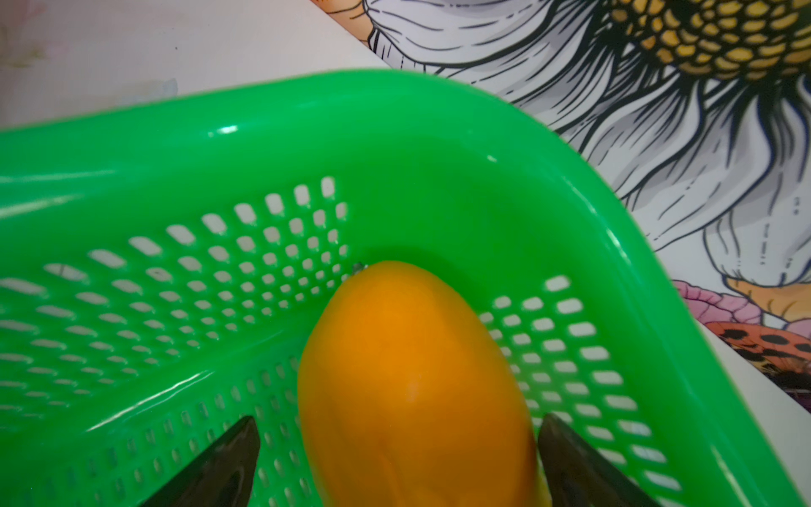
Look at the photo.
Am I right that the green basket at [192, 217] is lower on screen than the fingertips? no
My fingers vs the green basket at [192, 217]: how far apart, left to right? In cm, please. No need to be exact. left 5 cm
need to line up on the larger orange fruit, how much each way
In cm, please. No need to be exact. left 0 cm, then up 3 cm
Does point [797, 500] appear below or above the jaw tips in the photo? below
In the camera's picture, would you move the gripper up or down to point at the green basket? up
